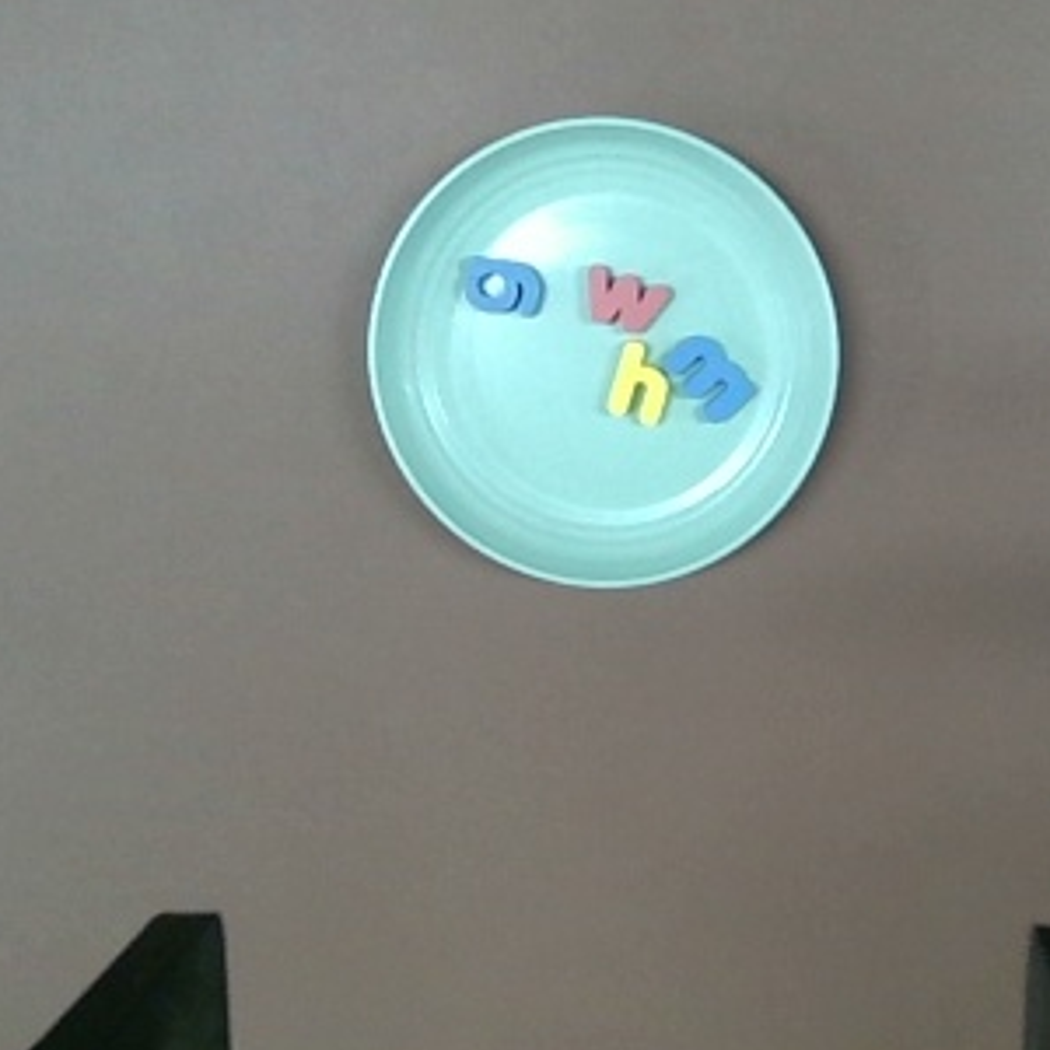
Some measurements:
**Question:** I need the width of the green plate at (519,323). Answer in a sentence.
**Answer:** To fit around the green plate at (519,323), the fingers should spread 7.8 inches.

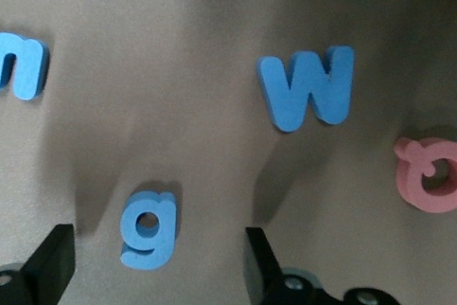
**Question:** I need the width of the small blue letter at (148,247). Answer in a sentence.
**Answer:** To fit around the small blue letter at (148,247), the fingers should spread 0.9 inches.

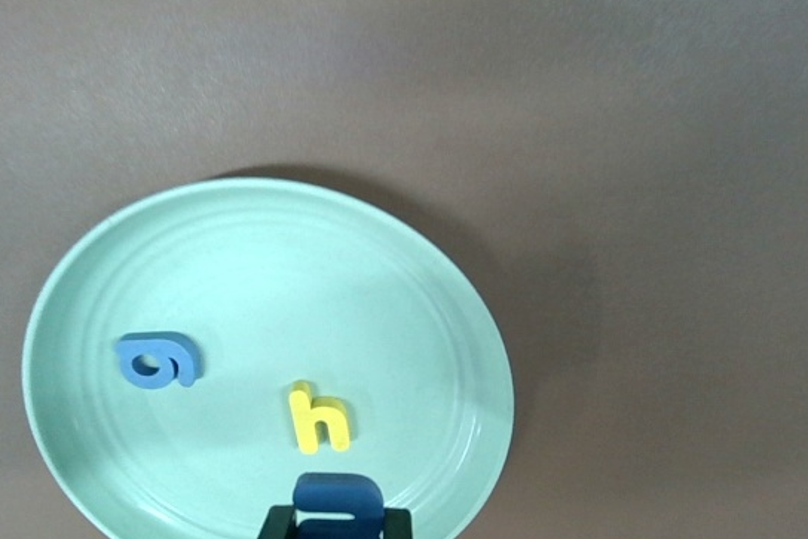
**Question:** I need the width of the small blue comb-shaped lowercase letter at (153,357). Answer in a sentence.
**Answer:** To fit around the small blue comb-shaped lowercase letter at (153,357), the fingers should spread 1.3 inches.

